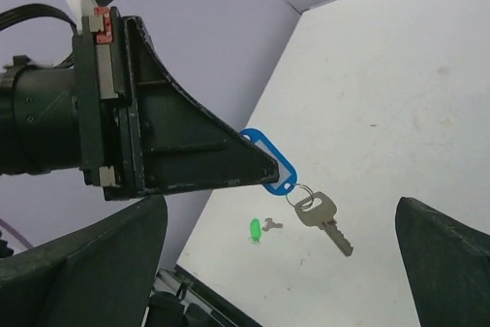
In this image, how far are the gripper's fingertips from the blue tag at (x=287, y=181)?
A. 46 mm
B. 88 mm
B. 88 mm
